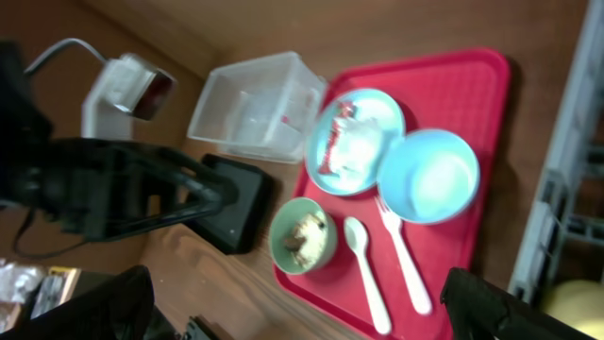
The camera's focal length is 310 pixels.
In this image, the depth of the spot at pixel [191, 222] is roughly 769 millimeters.
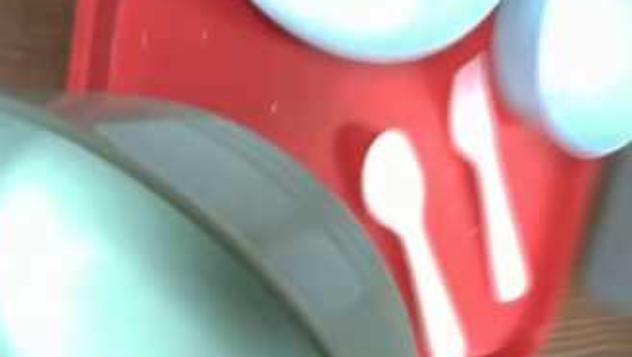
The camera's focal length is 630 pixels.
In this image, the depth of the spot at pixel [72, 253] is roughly 137 millimeters.
